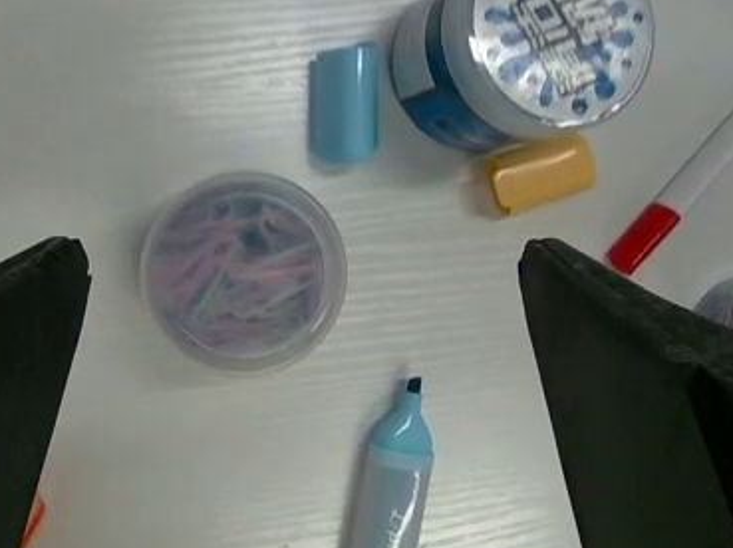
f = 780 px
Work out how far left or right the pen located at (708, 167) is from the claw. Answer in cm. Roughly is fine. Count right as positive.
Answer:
+16
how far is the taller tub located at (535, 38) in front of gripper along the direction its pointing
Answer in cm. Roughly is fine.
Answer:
9
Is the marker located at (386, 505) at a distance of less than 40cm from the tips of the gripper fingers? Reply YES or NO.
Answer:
YES
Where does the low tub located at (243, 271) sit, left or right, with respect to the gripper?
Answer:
left
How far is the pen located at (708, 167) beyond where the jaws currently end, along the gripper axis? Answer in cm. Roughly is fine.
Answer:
12
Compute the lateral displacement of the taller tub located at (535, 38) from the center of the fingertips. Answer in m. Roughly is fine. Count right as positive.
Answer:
+0.07
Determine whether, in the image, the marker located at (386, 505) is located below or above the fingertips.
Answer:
below
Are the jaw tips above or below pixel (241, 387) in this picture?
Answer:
above
